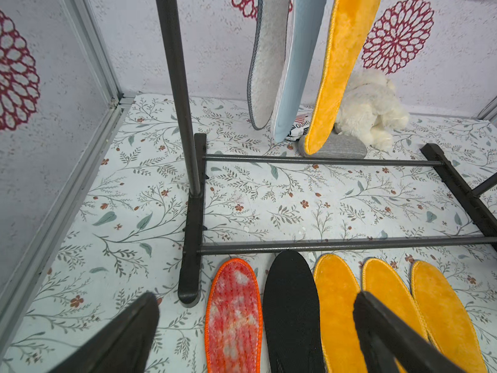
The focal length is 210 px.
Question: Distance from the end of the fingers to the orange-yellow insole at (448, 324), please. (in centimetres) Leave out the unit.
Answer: 36.2

